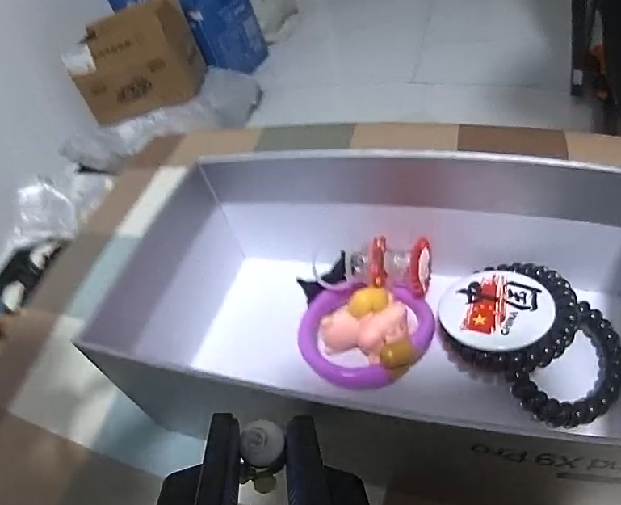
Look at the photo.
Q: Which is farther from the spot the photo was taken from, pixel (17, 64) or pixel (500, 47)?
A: Pixel (500, 47)
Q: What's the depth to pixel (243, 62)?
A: 1284 millimetres
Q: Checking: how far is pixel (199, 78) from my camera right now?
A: 1075 millimetres
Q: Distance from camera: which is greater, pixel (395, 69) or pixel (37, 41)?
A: Pixel (395, 69)
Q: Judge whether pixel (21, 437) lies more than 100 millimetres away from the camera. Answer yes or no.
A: Yes
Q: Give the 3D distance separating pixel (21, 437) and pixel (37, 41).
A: 1068 millimetres
